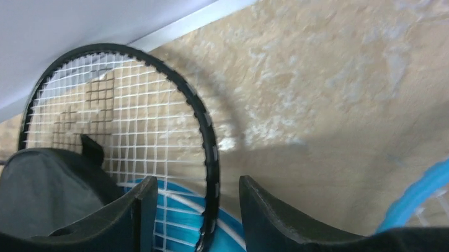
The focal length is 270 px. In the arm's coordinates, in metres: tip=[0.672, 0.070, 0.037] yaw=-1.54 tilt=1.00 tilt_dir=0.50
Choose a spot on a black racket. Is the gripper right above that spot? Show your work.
Black racket: pixel (110, 95)
Where the gripper would land: (215, 177)
Error right in the picture ≈ -0.095 m
Error up in the picture ≈ 0.058 m
Picture right, in the arm's axes = (cos(yaw), sin(yaw)) = (cos(-1.54), sin(-1.54)) = (0.031, -1.000)
Picture up, in the arm's axes = (-sin(yaw), cos(yaw)) = (1.000, 0.031)
Move = error right · picture right + error up · picture up = -0.095 · (0.031, -1.000) + 0.058 · (1.000, 0.031) = (0.055, 0.097) m
Target = tip + move = (0.672, 0.070) + (0.055, 0.097) = (0.727, 0.167) m
Distance to move = √(0.055² + 0.097²) = 0.112 m
Lined up (within 0.02 m)? 0.112 ≥ 0.02, so no
